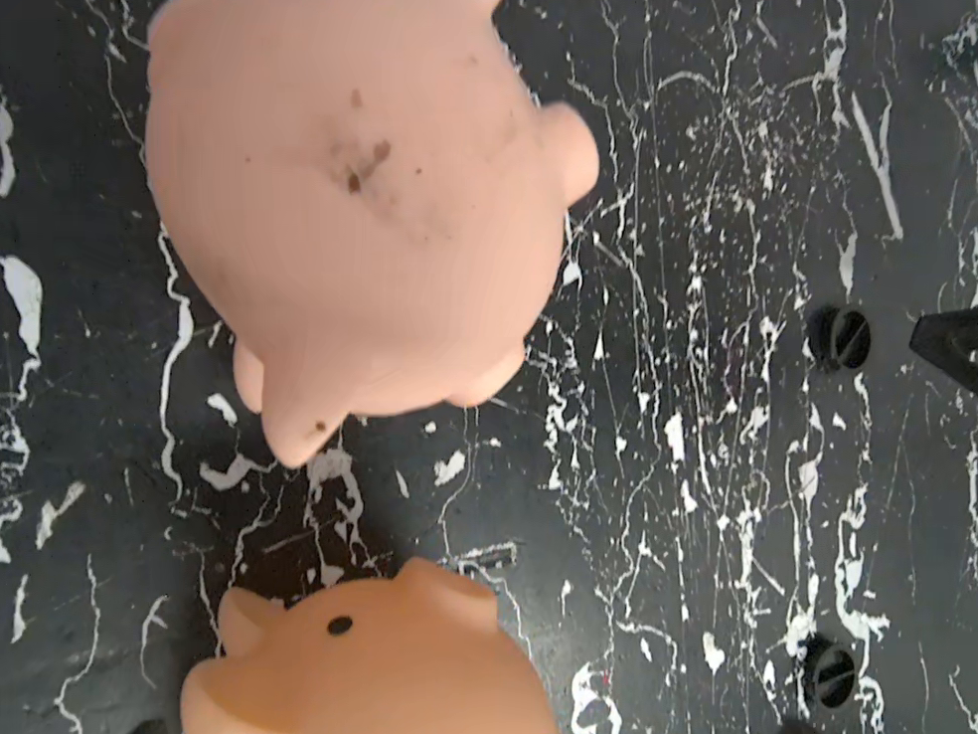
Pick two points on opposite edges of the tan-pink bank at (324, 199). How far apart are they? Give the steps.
True span ~ 10.2 cm
Edges: (177, 251), (574, 112)
Apparent span = sqrt((574 - 177)**2 + (251 - 112)**2) = 421 px
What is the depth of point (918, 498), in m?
0.385
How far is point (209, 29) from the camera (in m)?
0.146
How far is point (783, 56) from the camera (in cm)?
32.6
